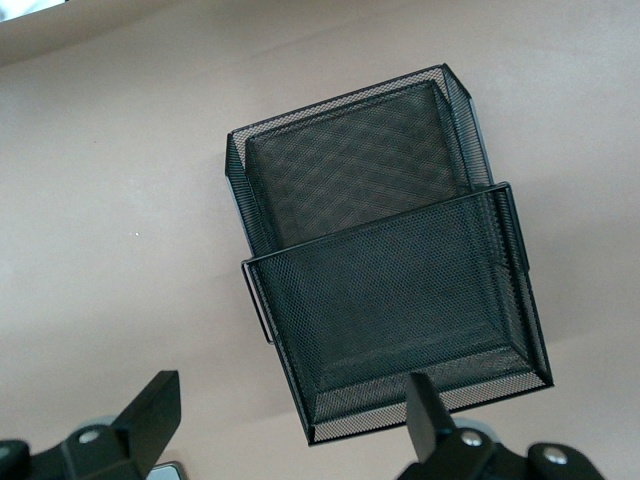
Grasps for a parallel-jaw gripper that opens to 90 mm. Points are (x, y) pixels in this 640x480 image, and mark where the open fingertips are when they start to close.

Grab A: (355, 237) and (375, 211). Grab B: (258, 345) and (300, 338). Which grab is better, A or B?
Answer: B

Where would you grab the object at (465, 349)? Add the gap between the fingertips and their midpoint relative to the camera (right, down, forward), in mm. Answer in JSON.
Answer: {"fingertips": [[363, 210], [371, 236]], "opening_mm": 28, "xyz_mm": [46, -18, 397]}

